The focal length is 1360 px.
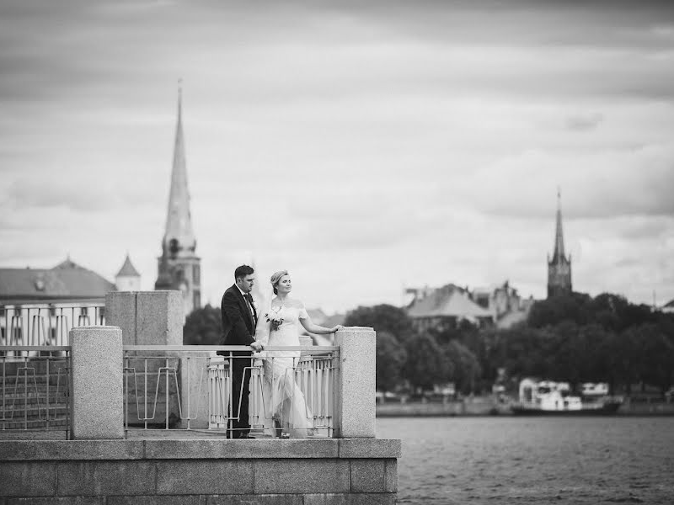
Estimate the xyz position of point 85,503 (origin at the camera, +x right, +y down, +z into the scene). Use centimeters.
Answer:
(-274, 274, 1478)

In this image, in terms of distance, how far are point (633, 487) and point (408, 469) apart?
12406 mm

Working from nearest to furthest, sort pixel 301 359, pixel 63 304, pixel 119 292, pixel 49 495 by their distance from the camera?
pixel 49 495 < pixel 301 359 < pixel 119 292 < pixel 63 304

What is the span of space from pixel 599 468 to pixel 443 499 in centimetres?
1812

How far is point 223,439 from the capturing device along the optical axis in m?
15.0

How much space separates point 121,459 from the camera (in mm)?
14871

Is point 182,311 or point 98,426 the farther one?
point 182,311

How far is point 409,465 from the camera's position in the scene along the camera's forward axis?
5866 cm

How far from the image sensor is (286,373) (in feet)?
53.2

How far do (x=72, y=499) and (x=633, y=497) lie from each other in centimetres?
2980

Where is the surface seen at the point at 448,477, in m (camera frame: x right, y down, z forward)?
(4.24, 8.56, 51.51)

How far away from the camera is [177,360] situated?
69.7 feet

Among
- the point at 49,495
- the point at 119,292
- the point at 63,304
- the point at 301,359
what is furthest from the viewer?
the point at 63,304

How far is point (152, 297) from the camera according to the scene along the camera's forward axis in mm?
21323

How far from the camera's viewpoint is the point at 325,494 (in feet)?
49.7

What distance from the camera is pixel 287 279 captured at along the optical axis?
55.2 ft

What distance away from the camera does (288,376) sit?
16.2 meters

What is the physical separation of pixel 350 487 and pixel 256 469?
1078 mm

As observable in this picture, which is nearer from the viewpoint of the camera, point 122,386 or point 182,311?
point 122,386

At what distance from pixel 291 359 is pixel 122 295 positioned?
5871 millimetres

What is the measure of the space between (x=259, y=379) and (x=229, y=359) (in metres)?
0.49

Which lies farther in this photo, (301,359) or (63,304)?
(63,304)

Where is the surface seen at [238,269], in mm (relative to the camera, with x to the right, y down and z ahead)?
(-1266, 221, 17326)
